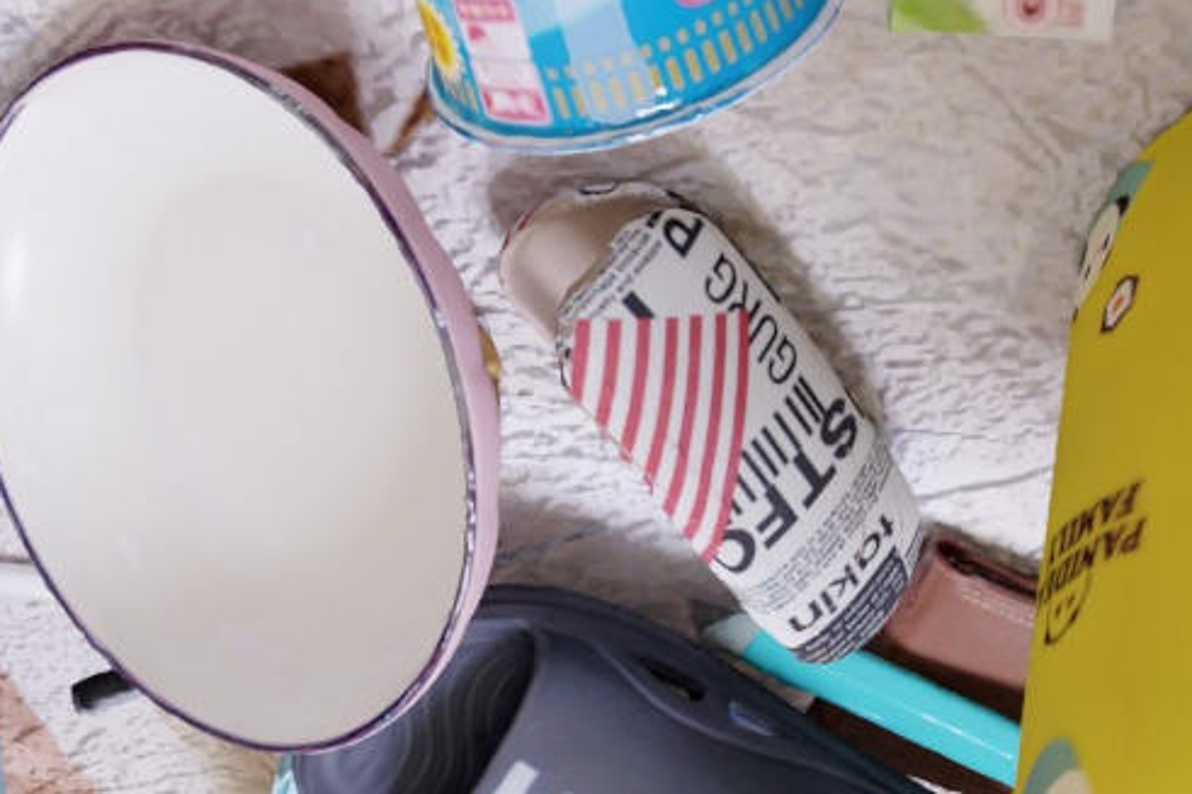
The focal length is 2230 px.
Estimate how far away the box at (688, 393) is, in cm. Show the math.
Edge pixels: (555, 196), (887, 622)
Actual size across the view ≈ 15.3 cm
Apparent size = sqrt((887 - 555)^2 + (622 - 196)^2) = 540 px
Distance = focal length * actual size / apparent size = 2230 * 15.3 / 540 = 63.2 cm
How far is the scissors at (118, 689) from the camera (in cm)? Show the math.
Edge pixels: (69, 700), (589, 531)
Actual size across the view ≈ 17.4 cm
Apparent size = sqrt((589 - 69)^2 + (700 - 531)^2) = 547 px
Distance = focal length * actual size / apparent size = 2230 * 17.4 / 547 = 70.9 cm
